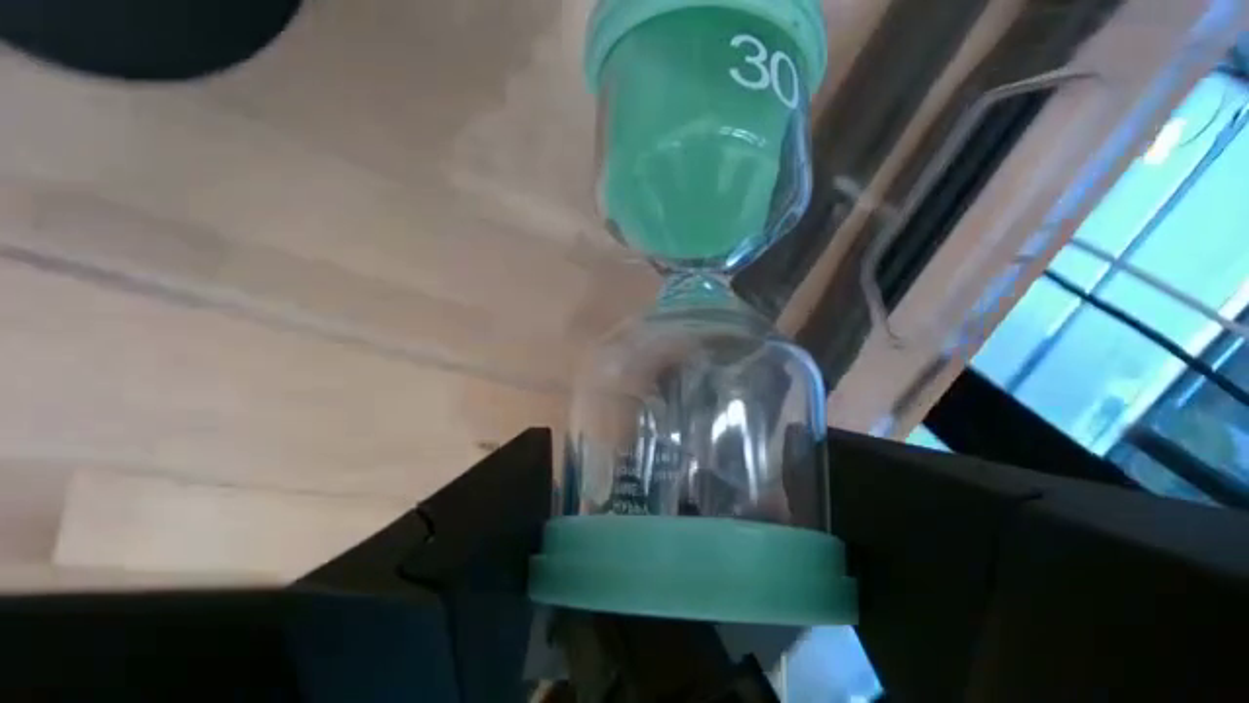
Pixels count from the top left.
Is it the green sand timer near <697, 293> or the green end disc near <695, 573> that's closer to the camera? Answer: the green end disc
